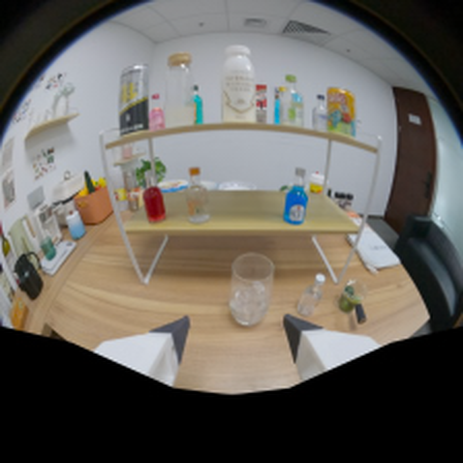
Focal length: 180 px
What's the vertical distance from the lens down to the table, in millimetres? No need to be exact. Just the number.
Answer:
317
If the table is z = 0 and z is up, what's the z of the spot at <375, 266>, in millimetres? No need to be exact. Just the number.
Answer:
16
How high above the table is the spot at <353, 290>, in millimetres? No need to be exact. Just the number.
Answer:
46
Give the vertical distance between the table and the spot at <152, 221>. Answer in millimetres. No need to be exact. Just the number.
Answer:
163
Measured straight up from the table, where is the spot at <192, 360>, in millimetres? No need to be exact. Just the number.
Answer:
0
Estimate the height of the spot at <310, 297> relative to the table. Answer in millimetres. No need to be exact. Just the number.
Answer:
59
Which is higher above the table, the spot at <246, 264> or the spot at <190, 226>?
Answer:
spot at <190, 226>
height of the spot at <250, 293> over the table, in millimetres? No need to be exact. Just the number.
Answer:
109
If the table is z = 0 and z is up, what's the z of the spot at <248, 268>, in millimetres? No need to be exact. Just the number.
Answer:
104
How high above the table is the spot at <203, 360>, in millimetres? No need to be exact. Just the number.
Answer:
0
